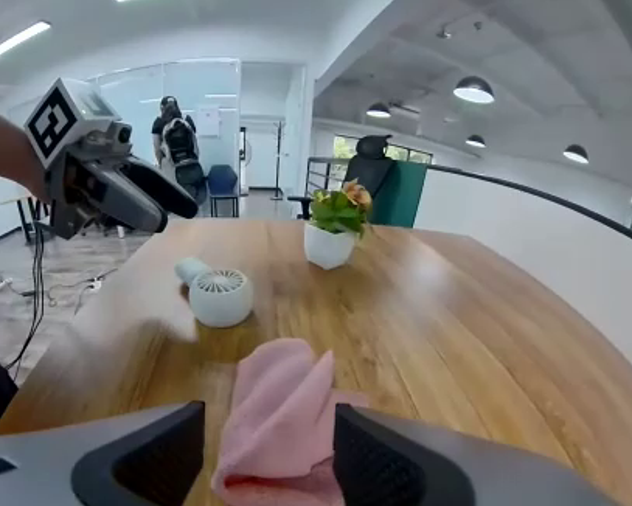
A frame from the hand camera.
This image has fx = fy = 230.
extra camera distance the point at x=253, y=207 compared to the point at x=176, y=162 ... 2.09 m
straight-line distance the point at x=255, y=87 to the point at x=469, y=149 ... 5.45 m
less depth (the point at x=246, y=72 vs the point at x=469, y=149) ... the point at x=246, y=72
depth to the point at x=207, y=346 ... 0.21 m
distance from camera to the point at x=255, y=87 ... 3.64 m
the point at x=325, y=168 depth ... 3.74 m
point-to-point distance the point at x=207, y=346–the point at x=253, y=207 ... 4.19 m
